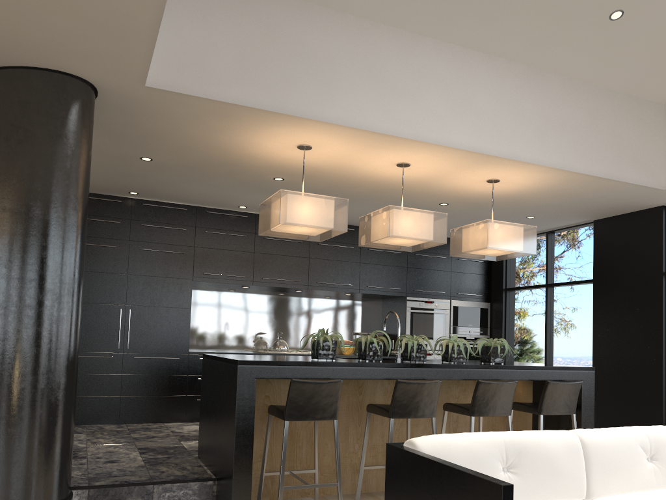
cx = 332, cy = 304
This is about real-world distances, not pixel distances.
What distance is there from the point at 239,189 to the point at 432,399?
307 cm

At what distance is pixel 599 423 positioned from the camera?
21.4ft

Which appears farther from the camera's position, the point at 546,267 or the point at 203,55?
the point at 546,267

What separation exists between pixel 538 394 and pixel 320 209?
2717 mm

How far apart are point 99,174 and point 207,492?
3.31 meters

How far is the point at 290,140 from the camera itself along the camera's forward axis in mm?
4421

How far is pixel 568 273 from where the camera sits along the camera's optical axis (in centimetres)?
719

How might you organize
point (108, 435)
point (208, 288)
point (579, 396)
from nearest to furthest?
point (579, 396), point (108, 435), point (208, 288)

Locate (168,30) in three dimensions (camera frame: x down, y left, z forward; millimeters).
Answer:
(-1720, 1031, 3605)

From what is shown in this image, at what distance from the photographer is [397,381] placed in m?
4.02

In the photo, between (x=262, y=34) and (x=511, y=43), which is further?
(x=511, y=43)

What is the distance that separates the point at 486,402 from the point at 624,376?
2763mm

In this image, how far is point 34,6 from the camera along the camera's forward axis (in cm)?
271

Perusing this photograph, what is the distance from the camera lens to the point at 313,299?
7991mm

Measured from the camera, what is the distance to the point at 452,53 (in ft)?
14.7

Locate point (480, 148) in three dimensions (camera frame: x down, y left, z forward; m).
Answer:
(-1.24, -1.17, 4.55)

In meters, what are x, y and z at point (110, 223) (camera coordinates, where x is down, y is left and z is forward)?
(-0.90, 2.45, 6.32)

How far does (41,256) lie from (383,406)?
2.49 meters

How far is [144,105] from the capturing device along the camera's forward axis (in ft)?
12.6

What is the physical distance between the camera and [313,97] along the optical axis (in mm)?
3984

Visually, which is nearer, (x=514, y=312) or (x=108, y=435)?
(x=108, y=435)

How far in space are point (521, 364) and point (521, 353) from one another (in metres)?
3.24

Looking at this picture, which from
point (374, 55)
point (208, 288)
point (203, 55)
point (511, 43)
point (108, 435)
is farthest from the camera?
point (208, 288)
